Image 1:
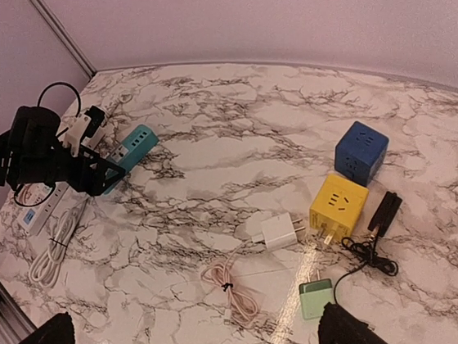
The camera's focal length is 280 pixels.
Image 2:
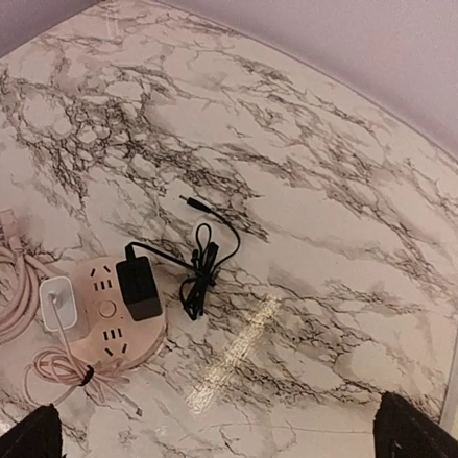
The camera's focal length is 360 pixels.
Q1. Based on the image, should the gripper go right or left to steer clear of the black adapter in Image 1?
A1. left

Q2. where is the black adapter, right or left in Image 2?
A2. left

